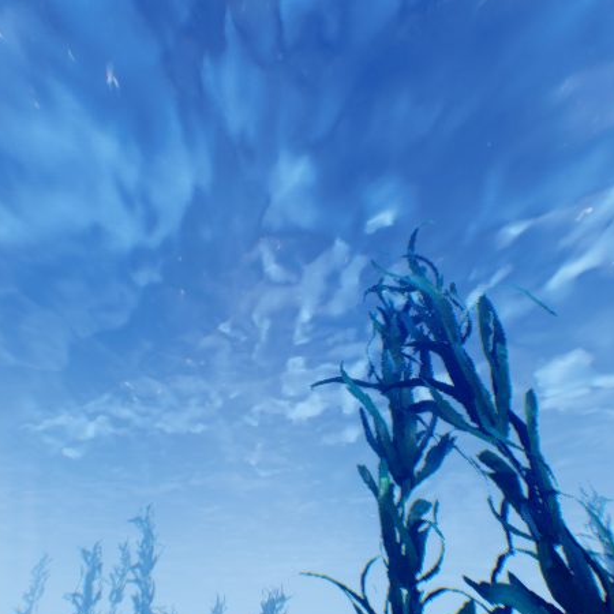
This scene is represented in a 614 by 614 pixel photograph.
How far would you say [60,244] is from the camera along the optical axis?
438 inches

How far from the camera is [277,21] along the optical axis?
8191 millimetres

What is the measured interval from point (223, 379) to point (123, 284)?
215 inches

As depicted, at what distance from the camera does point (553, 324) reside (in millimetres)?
14636

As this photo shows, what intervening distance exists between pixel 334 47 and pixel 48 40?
17.1 feet

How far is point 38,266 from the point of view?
38.0 feet

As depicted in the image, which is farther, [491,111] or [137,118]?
[491,111]

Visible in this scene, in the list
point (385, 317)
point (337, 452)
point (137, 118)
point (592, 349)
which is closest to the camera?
point (385, 317)

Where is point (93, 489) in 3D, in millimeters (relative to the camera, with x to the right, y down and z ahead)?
(-12435, 10598, 23264)

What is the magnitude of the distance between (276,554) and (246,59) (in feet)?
119

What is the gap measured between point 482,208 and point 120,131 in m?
8.47

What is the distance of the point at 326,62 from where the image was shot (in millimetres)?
8726

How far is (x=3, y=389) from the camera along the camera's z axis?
15698 mm

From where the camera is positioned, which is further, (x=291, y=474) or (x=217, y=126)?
(x=291, y=474)

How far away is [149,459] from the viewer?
812 inches

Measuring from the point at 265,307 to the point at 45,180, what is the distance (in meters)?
6.61

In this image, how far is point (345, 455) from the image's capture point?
21.0 m

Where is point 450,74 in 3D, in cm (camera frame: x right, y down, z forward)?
(264, -434, 911)

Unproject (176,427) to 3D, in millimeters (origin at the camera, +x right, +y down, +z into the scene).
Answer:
(-5816, 5381, 18430)

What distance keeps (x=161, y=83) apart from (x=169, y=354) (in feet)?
28.4

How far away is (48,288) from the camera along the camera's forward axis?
1217 cm

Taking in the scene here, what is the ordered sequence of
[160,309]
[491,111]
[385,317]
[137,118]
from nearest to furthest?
[385,317] → [137,118] → [491,111] → [160,309]

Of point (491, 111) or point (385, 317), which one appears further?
point (491, 111)
